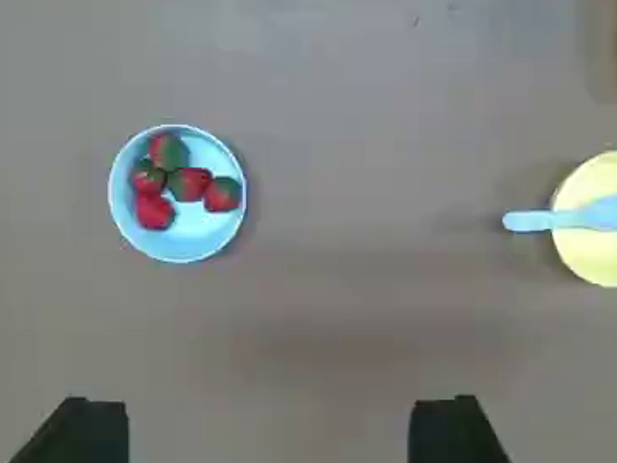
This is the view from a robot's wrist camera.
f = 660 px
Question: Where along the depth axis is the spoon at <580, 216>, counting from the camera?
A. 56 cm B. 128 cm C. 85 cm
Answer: A

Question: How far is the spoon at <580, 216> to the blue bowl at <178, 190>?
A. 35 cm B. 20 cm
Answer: A

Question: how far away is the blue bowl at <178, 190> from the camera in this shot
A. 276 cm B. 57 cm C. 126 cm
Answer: B

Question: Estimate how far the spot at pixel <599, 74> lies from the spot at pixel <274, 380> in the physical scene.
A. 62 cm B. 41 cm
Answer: B

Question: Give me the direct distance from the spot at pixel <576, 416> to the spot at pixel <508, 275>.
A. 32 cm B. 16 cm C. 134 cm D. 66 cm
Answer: B

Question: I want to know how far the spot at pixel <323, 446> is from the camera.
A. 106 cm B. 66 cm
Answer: B

